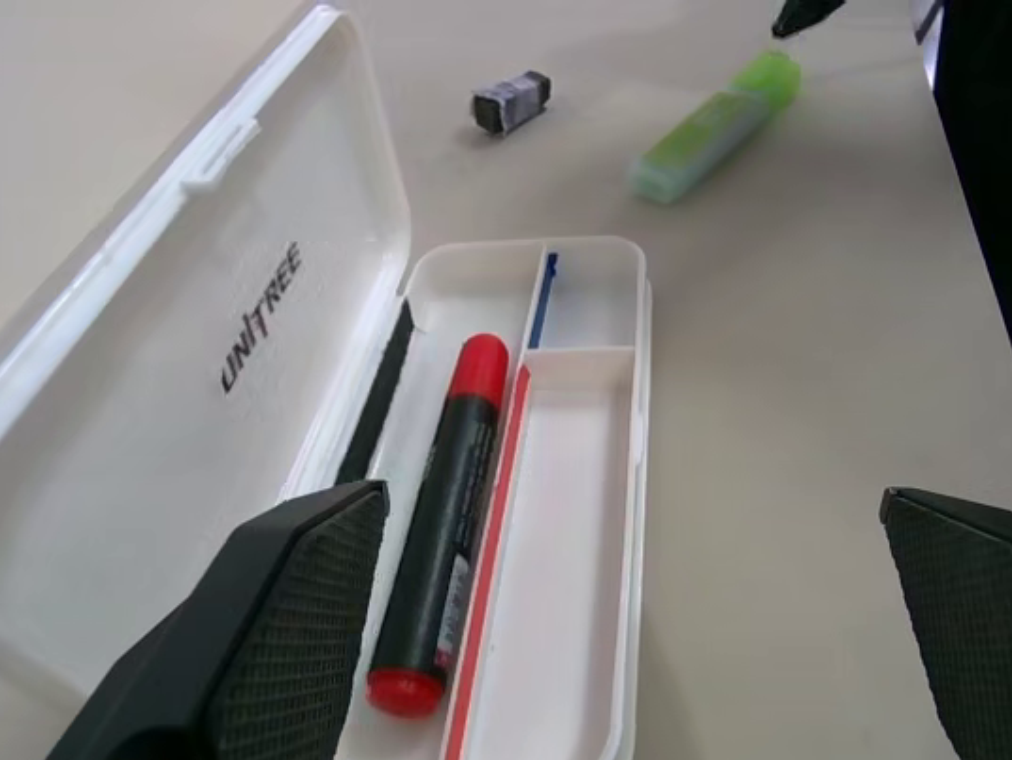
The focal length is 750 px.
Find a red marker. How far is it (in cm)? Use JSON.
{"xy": [413, 659], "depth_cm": 16.9}
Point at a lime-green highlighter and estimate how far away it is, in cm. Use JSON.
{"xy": [766, 85], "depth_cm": 35.1}
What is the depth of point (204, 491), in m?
0.162
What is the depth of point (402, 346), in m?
0.253
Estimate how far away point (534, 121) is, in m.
0.370
